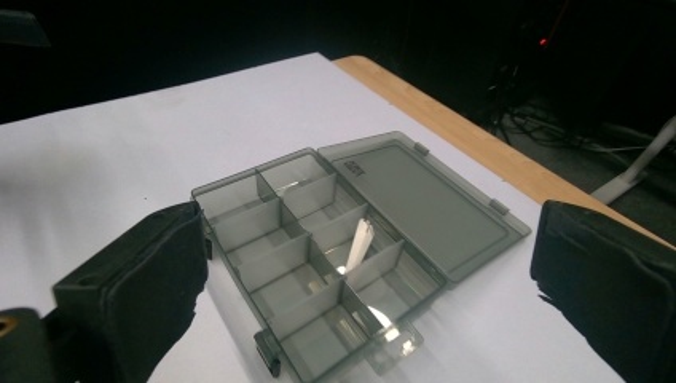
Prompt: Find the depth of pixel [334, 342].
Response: 10.4 inches

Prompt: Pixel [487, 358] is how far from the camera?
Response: 10.5 inches

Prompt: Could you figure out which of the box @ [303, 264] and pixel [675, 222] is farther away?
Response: pixel [675, 222]

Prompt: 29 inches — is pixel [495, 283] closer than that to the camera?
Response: yes

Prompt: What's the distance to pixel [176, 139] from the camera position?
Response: 16.7 inches

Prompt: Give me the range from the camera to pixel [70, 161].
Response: 15.0 inches

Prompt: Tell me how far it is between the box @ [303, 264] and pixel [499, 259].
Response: 7.4 inches

